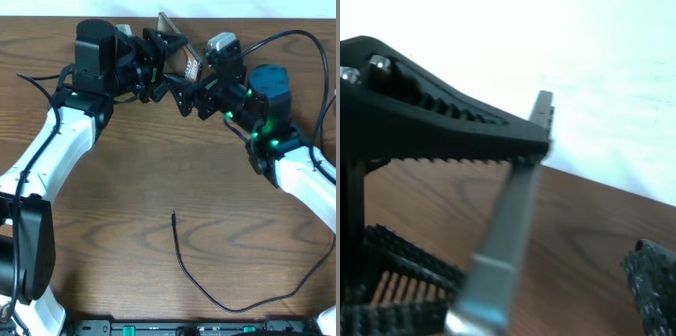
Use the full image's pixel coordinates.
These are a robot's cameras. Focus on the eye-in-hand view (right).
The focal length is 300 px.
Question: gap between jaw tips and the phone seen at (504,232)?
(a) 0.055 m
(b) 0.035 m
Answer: (b) 0.035 m

